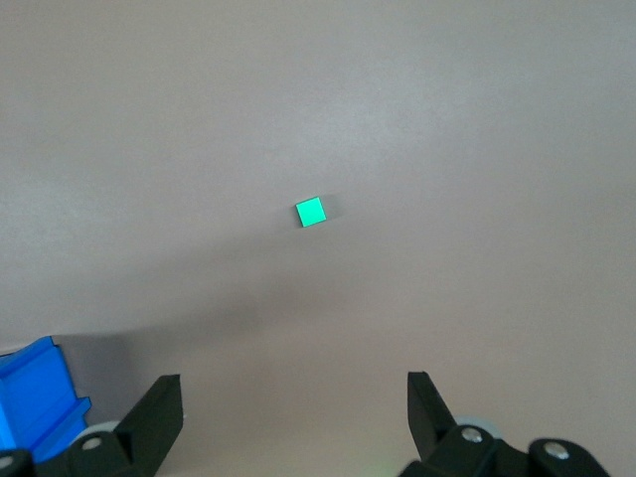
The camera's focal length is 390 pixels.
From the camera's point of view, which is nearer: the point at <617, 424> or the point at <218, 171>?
The point at <218, 171>
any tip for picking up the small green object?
Rotate the gripper to line the jaws up with two opposite flat sides, then close gently.
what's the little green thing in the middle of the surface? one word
cube
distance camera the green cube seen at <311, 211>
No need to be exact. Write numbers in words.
Twenty-three inches
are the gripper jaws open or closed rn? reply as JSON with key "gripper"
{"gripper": "open"}
